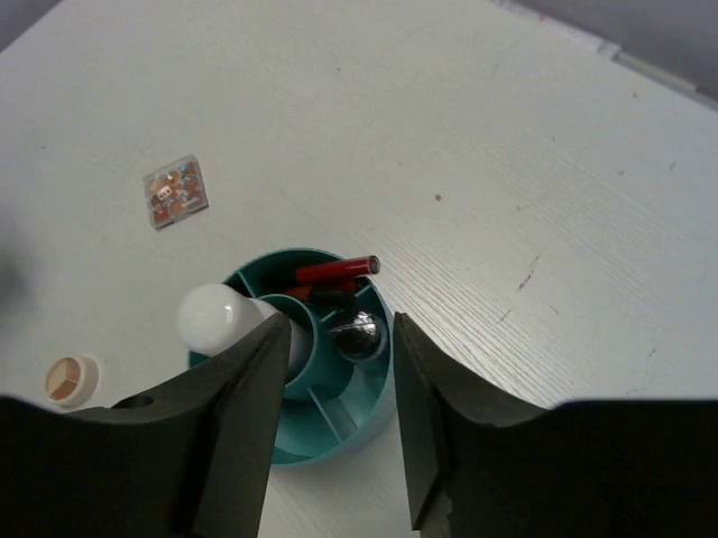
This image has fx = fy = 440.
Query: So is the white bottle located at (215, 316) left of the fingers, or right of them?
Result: left
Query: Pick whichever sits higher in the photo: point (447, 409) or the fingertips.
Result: The fingertips
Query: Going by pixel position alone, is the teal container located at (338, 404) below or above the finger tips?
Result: Below
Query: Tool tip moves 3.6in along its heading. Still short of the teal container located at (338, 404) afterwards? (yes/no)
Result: No
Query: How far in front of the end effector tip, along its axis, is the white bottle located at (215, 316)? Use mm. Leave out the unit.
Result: 37
